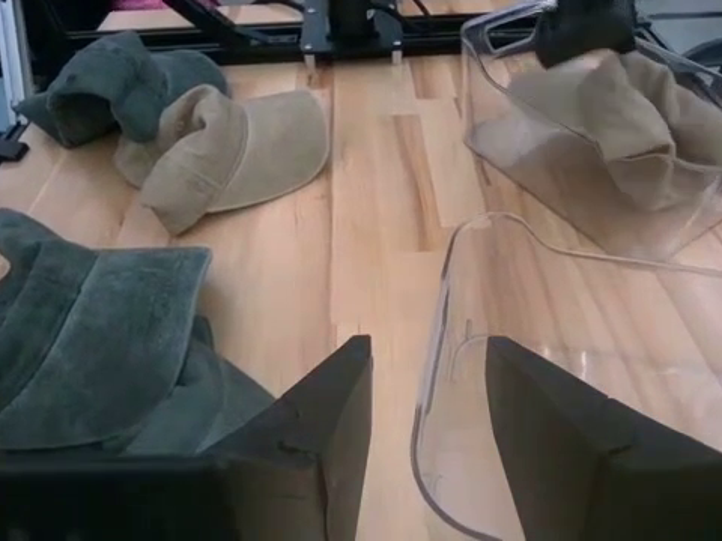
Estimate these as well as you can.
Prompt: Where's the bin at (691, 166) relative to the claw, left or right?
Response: Right

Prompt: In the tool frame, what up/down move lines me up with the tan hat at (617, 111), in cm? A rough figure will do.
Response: Up: 4cm

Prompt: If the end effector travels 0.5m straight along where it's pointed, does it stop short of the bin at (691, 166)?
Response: No

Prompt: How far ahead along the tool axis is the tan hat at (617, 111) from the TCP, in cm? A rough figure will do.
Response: 29cm

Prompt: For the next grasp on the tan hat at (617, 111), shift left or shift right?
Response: Right

